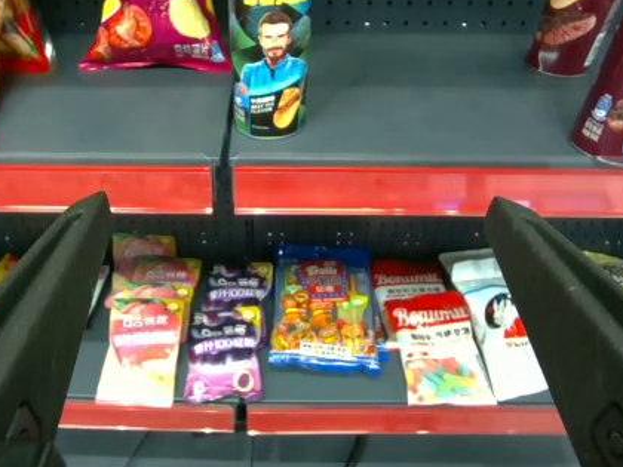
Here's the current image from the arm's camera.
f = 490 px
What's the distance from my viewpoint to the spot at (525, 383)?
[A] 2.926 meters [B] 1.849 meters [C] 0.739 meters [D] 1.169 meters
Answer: C
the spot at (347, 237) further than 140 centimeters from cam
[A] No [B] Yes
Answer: A
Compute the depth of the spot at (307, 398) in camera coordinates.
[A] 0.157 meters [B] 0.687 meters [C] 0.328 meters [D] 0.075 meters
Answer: B
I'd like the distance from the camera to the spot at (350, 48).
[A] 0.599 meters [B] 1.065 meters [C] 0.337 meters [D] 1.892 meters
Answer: A
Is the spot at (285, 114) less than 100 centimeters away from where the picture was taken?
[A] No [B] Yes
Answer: B
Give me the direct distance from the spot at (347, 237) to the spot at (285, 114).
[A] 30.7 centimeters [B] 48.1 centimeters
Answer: B
